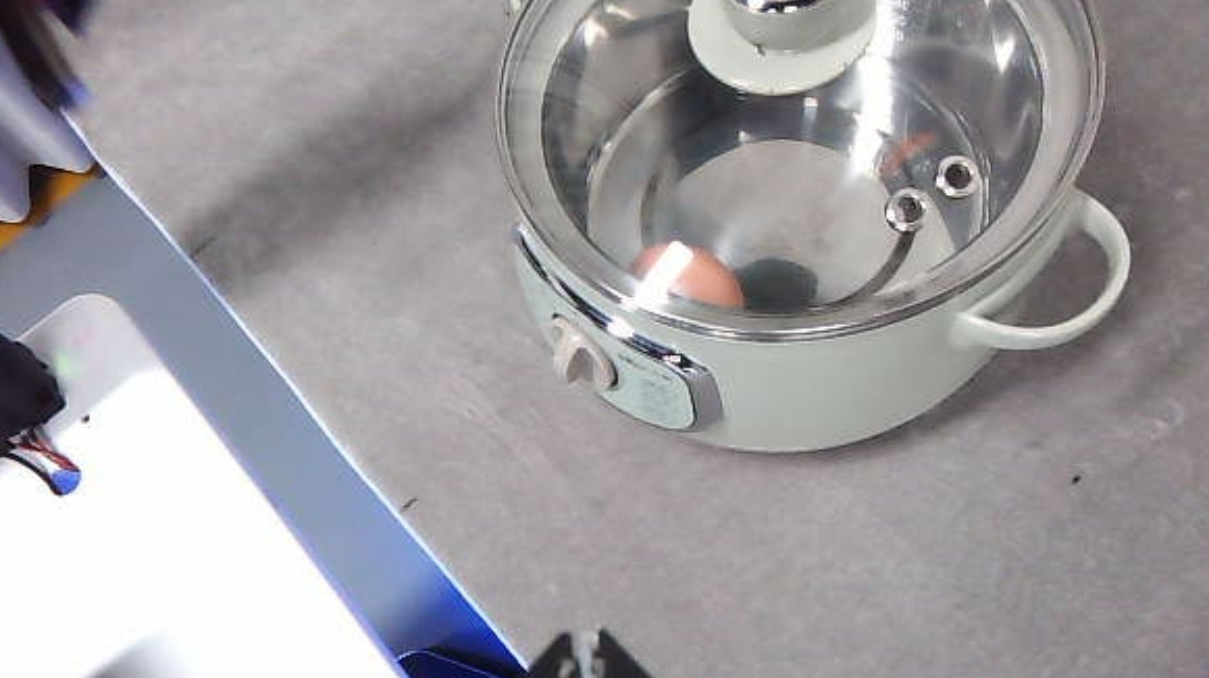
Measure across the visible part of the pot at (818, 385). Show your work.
True size ≈ 23.0 cm
Edge pixels: (517, 217), (1116, 217)
Size in the image = 1116 - 517 = 599 px
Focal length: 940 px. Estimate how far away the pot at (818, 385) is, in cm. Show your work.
Depth = focal length * true size / size in the image = 940 * 23.0 / 599 = 36.1 cm
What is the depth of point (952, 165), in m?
0.438
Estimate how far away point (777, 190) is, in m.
0.479
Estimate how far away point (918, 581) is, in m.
0.440
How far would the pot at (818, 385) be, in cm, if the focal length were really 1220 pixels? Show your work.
Depth = focal length * true size / size in the image = 1220 * 23.0 / 599 = 46.8 cm
